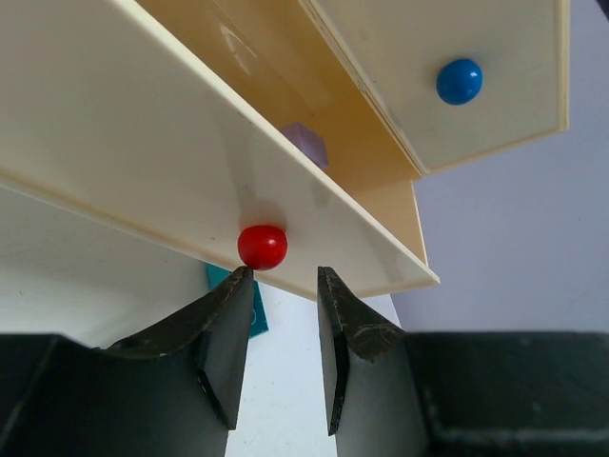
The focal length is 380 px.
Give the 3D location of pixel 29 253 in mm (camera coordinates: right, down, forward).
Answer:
(-134, 11, 184)

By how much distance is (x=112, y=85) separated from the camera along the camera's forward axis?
8.3cm

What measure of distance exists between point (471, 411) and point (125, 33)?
83 millimetres

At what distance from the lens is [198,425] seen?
7.2 cm

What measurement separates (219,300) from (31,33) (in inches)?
2.85

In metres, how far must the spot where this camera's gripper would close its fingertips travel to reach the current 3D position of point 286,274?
0.033

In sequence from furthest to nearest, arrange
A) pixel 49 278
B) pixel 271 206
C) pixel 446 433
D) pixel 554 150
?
pixel 554 150
pixel 49 278
pixel 271 206
pixel 446 433

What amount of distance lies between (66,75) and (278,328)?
29.0 cm

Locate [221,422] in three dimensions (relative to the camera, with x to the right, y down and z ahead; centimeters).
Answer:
(-1.9, 4.6, 9.1)

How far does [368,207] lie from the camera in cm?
24.9

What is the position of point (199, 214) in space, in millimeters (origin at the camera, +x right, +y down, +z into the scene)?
(-35, -6, 133)

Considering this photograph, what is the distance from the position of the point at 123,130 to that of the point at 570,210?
0.621 meters

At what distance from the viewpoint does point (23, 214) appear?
187 mm

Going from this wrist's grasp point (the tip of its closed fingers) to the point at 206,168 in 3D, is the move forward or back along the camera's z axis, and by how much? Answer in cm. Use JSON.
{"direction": "back", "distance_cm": 3.9}

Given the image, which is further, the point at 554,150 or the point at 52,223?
the point at 554,150

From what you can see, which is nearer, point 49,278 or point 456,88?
point 456,88

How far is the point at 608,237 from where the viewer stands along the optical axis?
52.3 cm

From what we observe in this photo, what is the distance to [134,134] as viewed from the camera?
3.81 inches

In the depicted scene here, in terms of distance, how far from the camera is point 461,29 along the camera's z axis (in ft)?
0.479

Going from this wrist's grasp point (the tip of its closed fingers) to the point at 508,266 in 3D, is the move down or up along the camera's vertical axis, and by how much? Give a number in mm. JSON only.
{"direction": "down", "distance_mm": 37}

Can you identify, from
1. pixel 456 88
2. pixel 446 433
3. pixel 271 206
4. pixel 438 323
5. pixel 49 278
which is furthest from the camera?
pixel 438 323

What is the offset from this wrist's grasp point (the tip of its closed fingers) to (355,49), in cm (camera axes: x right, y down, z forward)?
(2.9, -9.2, 0.4)

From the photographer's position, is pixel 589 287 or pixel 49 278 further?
pixel 589 287

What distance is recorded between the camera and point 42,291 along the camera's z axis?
185 mm

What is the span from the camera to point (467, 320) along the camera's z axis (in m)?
0.633

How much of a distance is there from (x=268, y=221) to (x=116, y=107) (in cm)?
6.5
